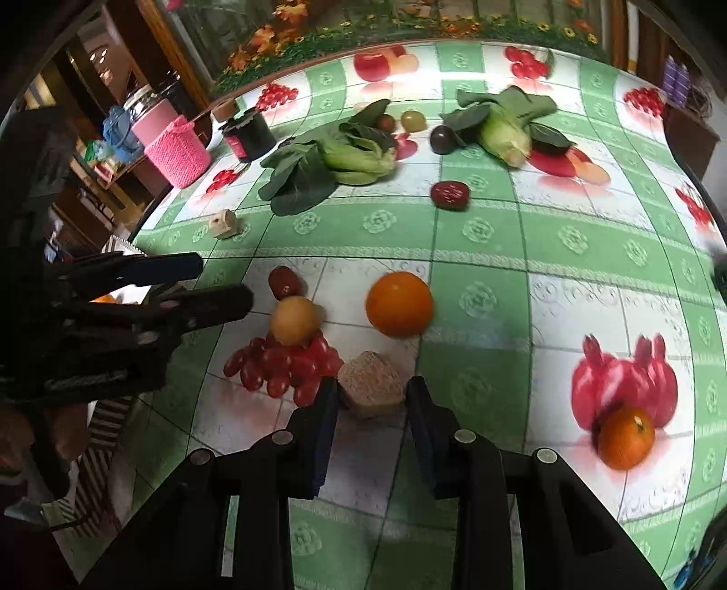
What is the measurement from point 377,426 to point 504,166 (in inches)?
8.51

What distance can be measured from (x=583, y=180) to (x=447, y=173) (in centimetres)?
12.5

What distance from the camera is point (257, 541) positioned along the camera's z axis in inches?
1.57

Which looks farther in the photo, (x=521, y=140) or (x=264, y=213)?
(x=264, y=213)

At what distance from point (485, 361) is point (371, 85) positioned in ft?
1.255

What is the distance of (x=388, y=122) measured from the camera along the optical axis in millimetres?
237

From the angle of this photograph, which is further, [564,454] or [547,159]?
[547,159]

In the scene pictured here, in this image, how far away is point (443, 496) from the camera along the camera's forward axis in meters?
0.065

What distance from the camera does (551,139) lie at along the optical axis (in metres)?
0.170

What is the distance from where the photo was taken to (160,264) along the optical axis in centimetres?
14.1

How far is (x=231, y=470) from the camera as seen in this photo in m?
0.065

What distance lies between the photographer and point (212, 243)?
23.0 cm

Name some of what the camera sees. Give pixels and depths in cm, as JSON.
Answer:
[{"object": "red date", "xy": [284, 282], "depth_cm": 16.3}, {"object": "beige chunk", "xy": [371, 384], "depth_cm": 11.7}, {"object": "yellow fruit", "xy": [294, 320], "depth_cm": 14.1}, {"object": "orange", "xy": [399, 303], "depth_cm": 12.5}]

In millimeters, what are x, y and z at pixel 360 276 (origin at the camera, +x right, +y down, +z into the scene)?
(-7, -22, 170)

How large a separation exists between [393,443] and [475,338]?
66mm

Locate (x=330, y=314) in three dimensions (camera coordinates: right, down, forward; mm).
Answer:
(-24, 1, 162)

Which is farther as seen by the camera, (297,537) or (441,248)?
(441,248)

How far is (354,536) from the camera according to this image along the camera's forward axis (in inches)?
4.08
